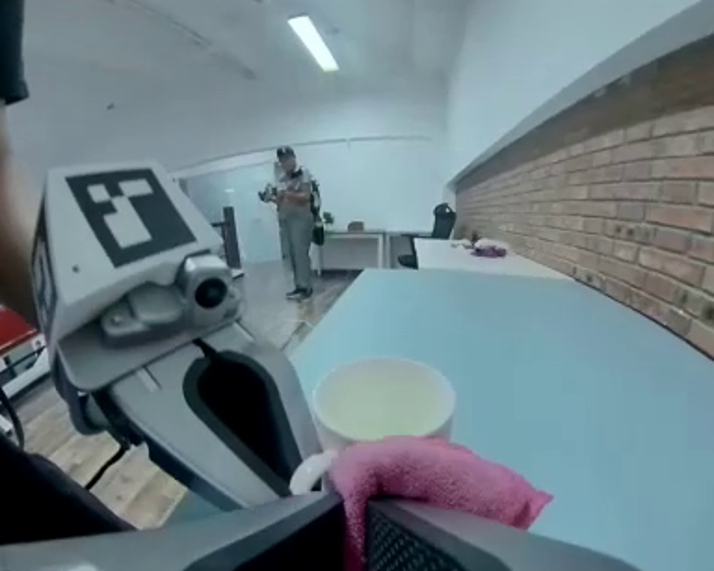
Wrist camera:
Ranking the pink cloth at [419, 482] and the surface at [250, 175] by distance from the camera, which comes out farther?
the surface at [250, 175]
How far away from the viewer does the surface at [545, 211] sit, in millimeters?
1216 millimeters
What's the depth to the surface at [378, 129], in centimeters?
411.7 centimeters
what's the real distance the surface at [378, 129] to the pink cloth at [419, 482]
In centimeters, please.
470.1 centimeters
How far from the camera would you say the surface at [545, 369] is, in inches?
13.1 inches
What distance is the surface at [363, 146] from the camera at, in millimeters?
4192 millimeters
